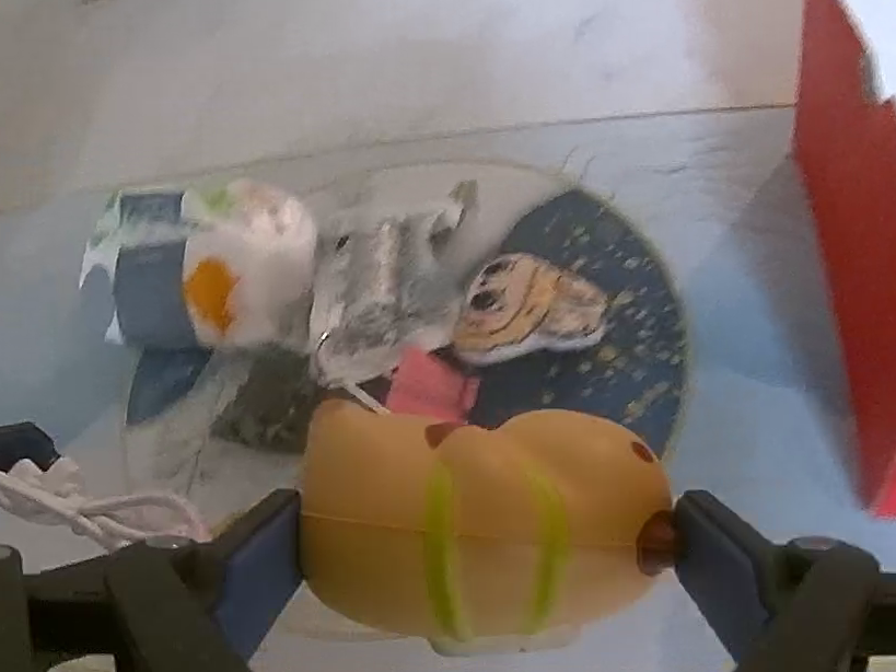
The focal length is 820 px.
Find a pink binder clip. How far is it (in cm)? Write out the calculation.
Location: (432, 383)
Edge pixels: (392, 375), (473, 405)
Size in pixels = sqrt((473 - 392)^2 + (405 - 375)^2) = 86 px
True size ≈ 3.3 cm
Depth = focal length * true size / size in pixels = 820 * 3.3 / 86 = 31.5 cm
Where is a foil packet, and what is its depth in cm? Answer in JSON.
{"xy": [383, 268], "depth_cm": 35.3}
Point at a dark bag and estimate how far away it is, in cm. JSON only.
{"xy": [268, 405], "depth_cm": 30.0}
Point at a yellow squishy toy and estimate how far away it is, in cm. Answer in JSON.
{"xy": [481, 487], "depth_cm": 12.2}
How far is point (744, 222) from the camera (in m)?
0.359
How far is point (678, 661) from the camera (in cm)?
23.9
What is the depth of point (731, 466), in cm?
28.2
